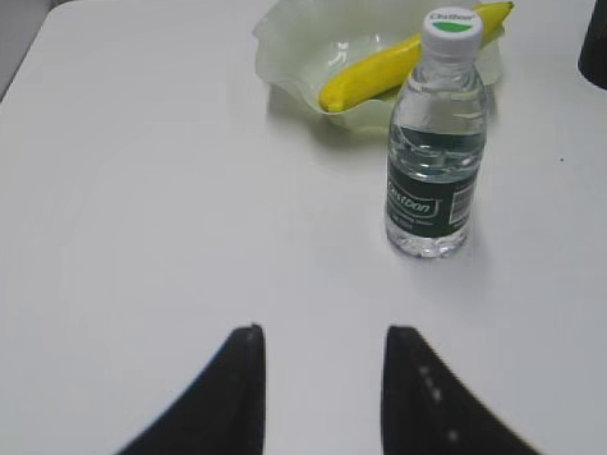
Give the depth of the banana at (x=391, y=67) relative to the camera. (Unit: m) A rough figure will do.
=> About 0.53 m.
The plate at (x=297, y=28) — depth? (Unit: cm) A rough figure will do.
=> It's roughly 58 cm from the lens.
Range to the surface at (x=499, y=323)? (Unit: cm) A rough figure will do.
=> The camera is 40 cm from the surface at (x=499, y=323).
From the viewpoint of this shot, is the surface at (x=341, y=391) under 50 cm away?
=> yes
